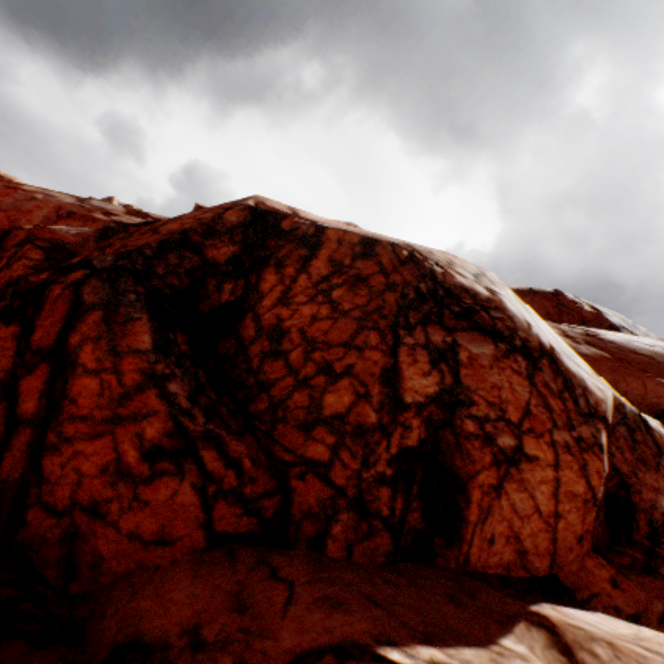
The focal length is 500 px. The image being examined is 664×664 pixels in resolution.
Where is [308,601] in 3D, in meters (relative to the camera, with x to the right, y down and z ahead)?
(-0.30, 3.39, 6.23)

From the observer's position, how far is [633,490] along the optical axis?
1121 centimetres

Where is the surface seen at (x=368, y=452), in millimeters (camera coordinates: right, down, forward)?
(550, 1890, 7808)

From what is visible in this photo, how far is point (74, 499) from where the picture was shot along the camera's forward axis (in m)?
7.39

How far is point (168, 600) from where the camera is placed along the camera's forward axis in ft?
21.3

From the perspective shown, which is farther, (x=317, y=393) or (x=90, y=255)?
(x=90, y=255)

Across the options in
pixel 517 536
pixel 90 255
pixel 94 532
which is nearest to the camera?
pixel 94 532

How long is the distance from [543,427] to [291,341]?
4907mm

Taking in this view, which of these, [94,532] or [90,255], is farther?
[90,255]

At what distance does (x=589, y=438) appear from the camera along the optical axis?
32.3 feet

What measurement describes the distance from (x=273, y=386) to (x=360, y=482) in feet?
7.25

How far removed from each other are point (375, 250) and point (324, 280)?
1.12 metres

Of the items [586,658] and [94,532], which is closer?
[586,658]

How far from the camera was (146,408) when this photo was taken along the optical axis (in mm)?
7665

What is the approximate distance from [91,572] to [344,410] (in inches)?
173

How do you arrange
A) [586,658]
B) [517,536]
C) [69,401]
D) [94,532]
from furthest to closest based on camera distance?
[517,536]
[69,401]
[94,532]
[586,658]

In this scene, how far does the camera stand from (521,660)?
21.1 feet

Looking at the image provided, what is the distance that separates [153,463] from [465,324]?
589 centimetres

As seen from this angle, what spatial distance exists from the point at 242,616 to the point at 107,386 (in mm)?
3993

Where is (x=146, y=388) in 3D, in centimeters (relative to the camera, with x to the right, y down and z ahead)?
(-291, 89, 775)

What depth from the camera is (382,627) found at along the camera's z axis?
5891mm

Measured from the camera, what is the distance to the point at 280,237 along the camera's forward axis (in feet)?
33.1

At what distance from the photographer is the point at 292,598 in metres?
6.29
